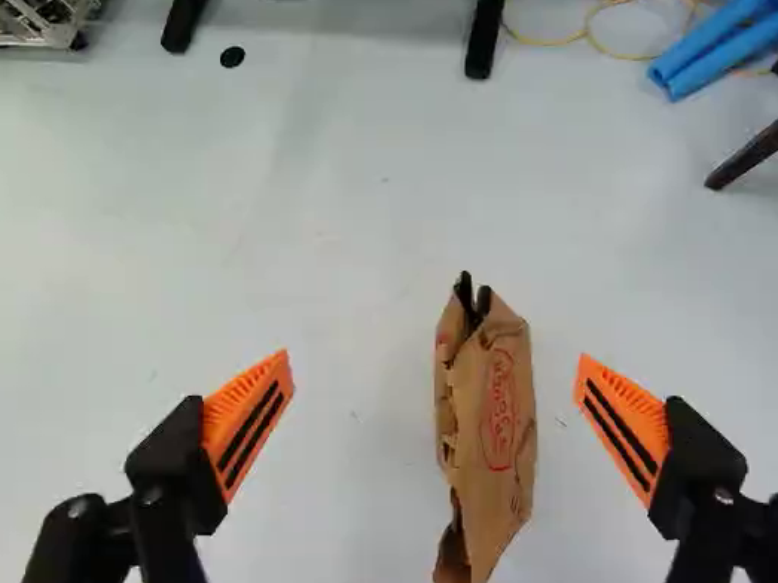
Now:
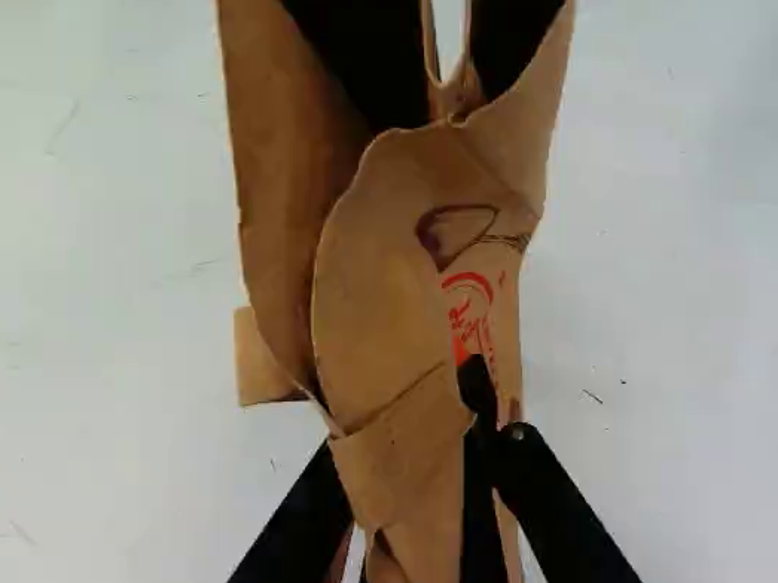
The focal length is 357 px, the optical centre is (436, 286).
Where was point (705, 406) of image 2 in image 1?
hidden
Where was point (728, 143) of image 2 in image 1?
[636, 258]
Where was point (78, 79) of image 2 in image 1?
[247, 227]
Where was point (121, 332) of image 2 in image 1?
hidden
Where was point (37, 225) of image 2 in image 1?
[217, 311]
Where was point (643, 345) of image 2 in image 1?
hidden
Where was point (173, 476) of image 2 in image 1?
[289, 471]
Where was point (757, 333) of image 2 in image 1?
[666, 379]
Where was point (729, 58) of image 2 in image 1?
[633, 207]
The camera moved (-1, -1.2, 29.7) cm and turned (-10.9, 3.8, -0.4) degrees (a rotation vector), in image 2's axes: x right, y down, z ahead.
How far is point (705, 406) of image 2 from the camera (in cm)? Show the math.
Same point in image 1: hidden, so can't triangulate
Estimated depth ≈ 44.8 cm
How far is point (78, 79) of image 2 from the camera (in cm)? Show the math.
Same point in image 1: (247, 227)
Lens distortion: too large to triangulate
Estimated depth ≈ 47.2 cm
